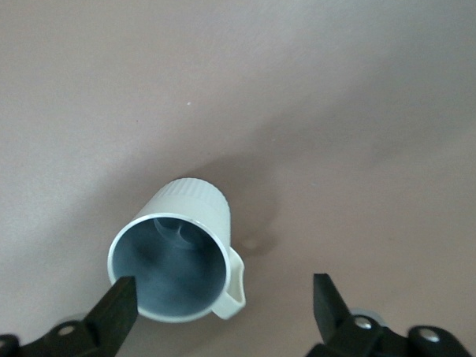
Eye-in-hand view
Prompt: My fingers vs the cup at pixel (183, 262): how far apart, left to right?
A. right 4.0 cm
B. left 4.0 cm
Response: B.

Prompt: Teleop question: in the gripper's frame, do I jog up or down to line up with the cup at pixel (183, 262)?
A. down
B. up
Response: A.

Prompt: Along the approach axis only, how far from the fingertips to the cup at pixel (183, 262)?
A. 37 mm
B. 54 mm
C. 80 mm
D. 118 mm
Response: C.

